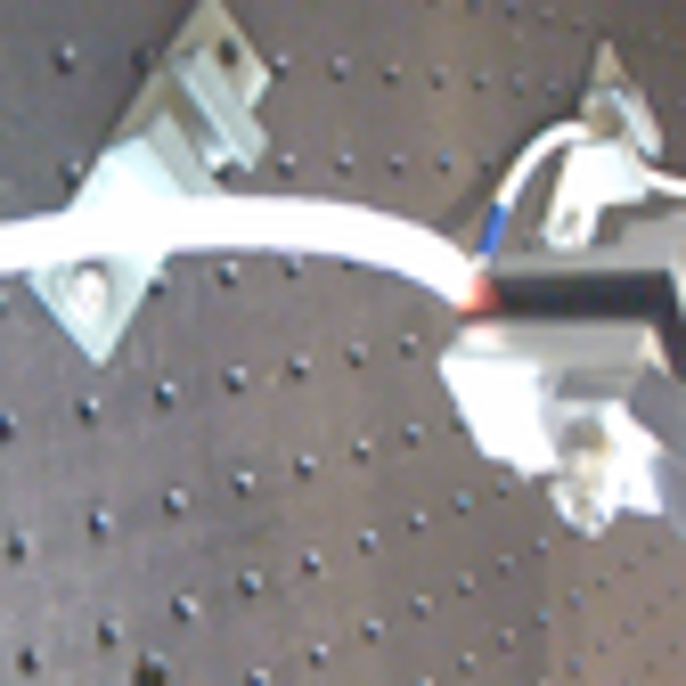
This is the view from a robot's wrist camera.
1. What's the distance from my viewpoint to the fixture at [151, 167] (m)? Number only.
0.234
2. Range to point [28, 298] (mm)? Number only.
232
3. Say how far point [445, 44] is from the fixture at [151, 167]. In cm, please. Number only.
15.1
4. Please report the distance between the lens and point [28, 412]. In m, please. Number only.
0.232
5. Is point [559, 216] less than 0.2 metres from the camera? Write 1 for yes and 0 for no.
0
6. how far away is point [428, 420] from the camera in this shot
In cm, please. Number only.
33.3
